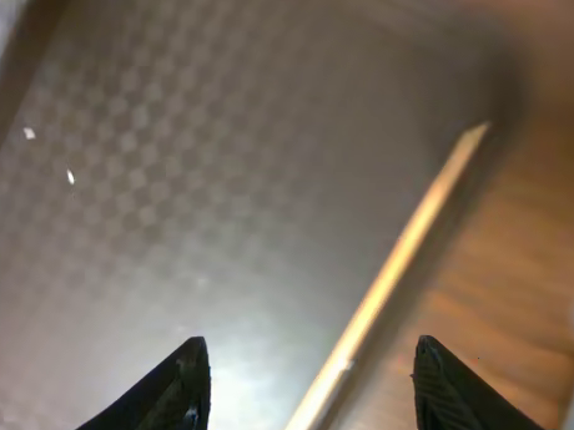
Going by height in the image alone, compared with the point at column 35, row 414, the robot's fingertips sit higher.
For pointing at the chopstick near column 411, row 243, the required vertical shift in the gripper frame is down.
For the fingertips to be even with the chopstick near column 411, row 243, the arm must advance 13.5 cm.
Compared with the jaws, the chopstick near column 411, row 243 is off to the right.
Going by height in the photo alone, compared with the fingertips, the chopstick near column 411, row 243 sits higher.
